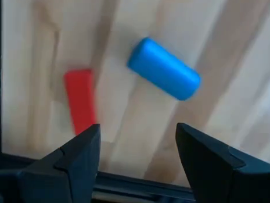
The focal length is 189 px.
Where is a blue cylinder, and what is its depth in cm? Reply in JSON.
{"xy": [164, 69], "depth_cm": 16.5}
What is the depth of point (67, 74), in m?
0.185
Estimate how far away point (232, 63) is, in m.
0.186
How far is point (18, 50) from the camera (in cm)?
17.8
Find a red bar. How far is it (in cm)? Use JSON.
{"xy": [80, 100], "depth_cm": 19.1}
